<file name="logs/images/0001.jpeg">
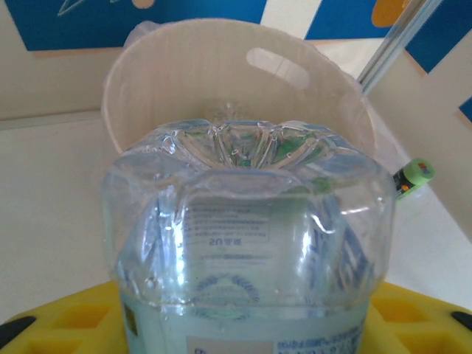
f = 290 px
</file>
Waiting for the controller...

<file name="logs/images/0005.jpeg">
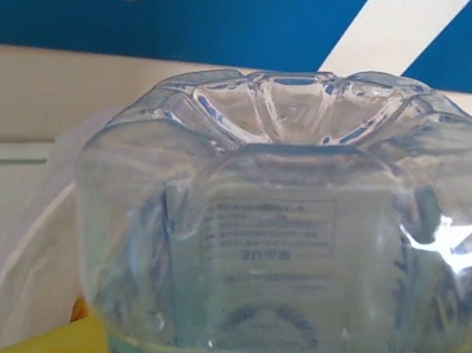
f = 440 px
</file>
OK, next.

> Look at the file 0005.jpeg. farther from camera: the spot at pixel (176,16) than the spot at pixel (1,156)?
Nope.
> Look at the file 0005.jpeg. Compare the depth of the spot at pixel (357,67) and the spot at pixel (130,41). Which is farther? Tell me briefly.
the spot at pixel (357,67)
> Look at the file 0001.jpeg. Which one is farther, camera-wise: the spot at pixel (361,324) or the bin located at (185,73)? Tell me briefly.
My answer is the bin located at (185,73).
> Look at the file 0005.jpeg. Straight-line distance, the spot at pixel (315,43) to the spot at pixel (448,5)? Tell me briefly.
I get 15.1 cm.
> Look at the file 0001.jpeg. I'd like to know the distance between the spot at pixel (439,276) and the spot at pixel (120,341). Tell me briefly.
Straight line: 67.8 cm.
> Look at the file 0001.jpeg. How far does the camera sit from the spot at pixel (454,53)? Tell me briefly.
The depth is 64.2 cm.
